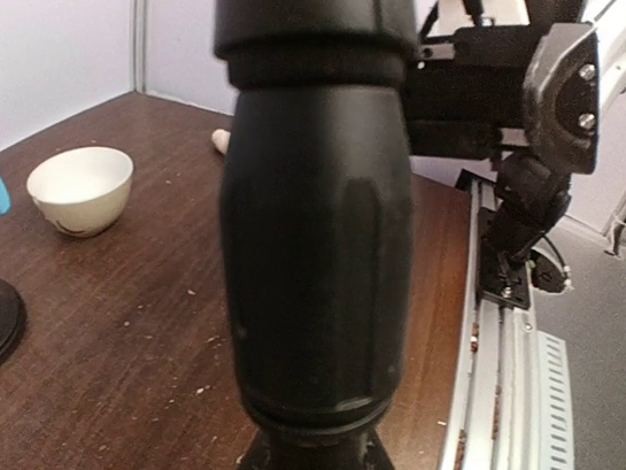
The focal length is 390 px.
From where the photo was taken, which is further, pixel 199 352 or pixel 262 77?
pixel 199 352

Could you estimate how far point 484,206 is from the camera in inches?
22.32

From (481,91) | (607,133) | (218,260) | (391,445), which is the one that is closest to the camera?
(481,91)

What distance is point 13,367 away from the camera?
9.24 inches

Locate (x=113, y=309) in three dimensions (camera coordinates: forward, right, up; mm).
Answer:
(304, -175, -65)

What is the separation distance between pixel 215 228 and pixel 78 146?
304mm

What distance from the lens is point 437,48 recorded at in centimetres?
17.3

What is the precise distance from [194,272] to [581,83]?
0.338 metres

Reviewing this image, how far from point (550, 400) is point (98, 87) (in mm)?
887

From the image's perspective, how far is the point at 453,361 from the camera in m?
0.323

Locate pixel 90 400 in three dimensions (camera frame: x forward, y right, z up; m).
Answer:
(0.235, -0.164, -0.121)

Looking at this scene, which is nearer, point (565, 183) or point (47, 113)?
point (565, 183)

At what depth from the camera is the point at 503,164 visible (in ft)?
1.303

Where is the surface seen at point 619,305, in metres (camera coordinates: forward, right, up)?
(0.423, 0.434, -0.097)

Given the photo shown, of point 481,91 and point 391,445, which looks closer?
point 481,91

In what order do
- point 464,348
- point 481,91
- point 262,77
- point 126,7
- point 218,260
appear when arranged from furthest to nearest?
point 126,7, point 218,260, point 464,348, point 481,91, point 262,77

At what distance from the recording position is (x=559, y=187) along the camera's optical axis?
351 mm

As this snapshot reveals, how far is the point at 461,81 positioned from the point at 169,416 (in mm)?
279

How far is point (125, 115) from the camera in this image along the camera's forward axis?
0.626 metres

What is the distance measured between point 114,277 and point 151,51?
620mm

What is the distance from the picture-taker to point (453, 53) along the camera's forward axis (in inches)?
6.63

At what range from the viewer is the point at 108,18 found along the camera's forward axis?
617mm

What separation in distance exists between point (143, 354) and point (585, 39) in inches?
13.56
